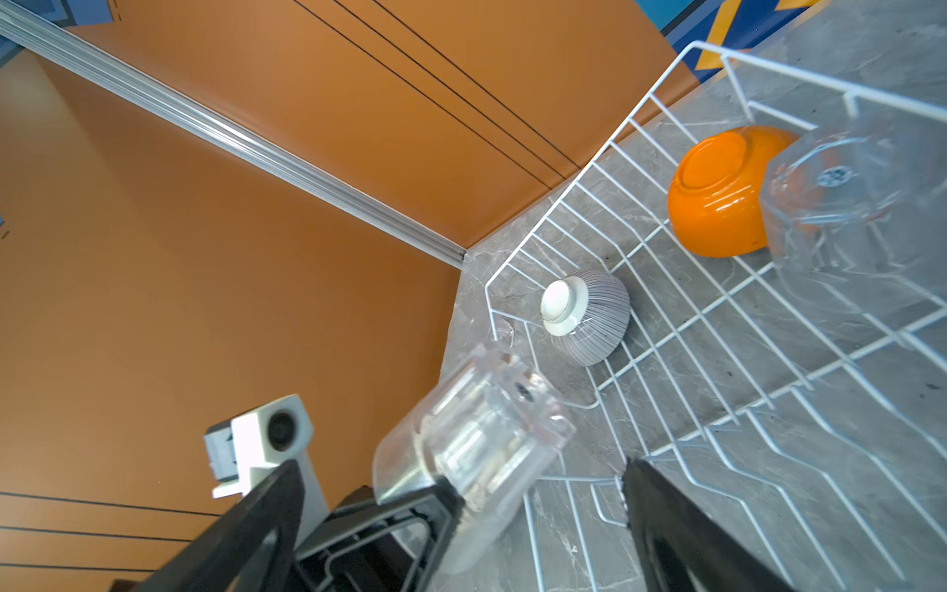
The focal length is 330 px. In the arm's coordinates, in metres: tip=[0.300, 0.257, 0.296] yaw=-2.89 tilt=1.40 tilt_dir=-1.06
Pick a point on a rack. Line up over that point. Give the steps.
Rack: pixel (781, 405)
Where the gripper would land: (842, 564)
Gap right in the image ≈ 0.021 m, ignoring height (the point only appears left of the landing spot because of the viewpoint)
Gap up in the image ≈ 0.087 m
Image right, in the arm's axes = (cos(yaw), sin(yaw)) = (cos(-2.89), sin(-2.89)) = (-0.969, -0.249)
Image up, in the arm's axes = (-sin(yaw), cos(yaw)) = (0.249, -0.969)
Move = gap right × image right + gap up × image up = 0.021 × (-0.969, -0.249) + 0.087 × (0.249, -0.969) = (0.001, -0.090) m
Goal = tip + move = (0.300, 0.257) + (0.001, -0.090) = (0.301, 0.167) m
Length of the move = √(0.001² + (-0.090)²) = 0.090 m
Lined up to begin with (within 0.02 m)? 0.090 ≥ 0.02, so no
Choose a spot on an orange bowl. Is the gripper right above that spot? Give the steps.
Orange bowl: pixel (715, 212)
Where the gripper would land: (842, 564)
Gap right in the image ≈ 0.076 m, ignoring height (the point only appears left of the landing spot because of the viewpoint)
Gap up in the image ≈ 0.210 m
Image right, in the arm's axes = (cos(yaw), sin(yaw)) = (cos(-2.89), sin(-2.89)) = (-0.969, -0.249)
Image up, in the arm's axes = (-sin(yaw), cos(yaw)) = (0.249, -0.969)
Move = gap right × image right + gap up × image up = 0.076 × (-0.969, -0.249) + 0.210 × (0.249, -0.969) = (-0.021, -0.222) m
Goal = tip + move = (0.300, 0.257) + (-0.021, -0.222) = (0.279, 0.035) m
Length of the move = √((-0.021)² + (-0.222)²) = 0.223 m
Lined up (within 0.02 m)? 0.223 ≥ 0.02, so no
